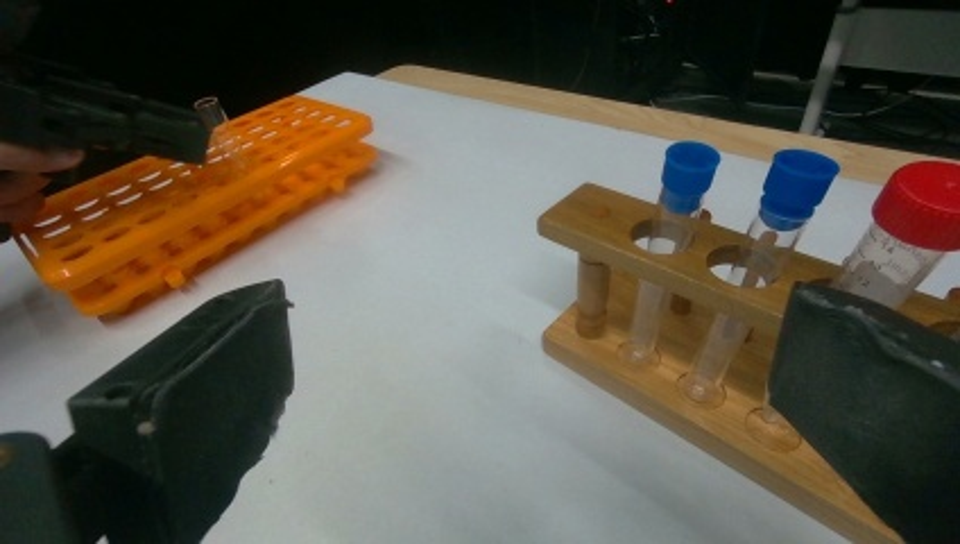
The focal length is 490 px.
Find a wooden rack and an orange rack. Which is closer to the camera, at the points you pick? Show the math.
Wooden rack: at (594, 221), depth ≈ 19.3 cm
Orange rack: at (125, 234), depth ≈ 30.7 cm
Comparison: 19.3 < 30.7
Answer: wooden rack
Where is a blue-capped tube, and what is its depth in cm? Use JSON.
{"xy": [691, 162], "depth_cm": 15.1}
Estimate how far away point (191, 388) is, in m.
0.061
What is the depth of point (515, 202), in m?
0.365
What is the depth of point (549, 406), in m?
0.231
